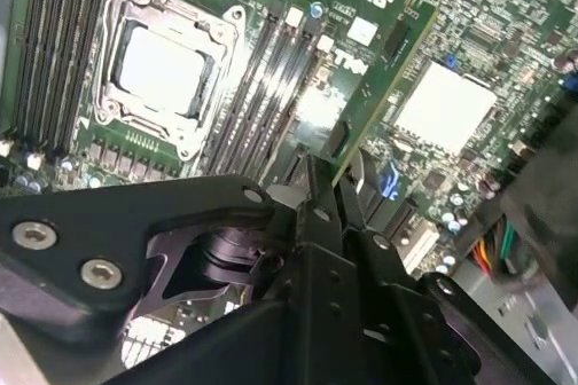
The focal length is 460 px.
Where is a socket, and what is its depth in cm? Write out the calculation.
Position in the image: (162, 65)
Endpoints: (134, 129), (184, 0)
Size in the image = √((184 − 134)² + (129 − 0)²) = 138 px
Actual size ≈ 8.4 cm
Distance = focal length × actual size ÷ size in the image = 460 × 8.4 ÷ 138 = 28.0 cm
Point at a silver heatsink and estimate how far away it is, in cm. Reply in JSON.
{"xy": [445, 109], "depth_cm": 26.0}
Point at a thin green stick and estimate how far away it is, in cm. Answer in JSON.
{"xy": [391, 75], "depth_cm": 15.5}
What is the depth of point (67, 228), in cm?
7.6
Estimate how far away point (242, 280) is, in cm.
11.1
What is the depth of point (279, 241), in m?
0.117
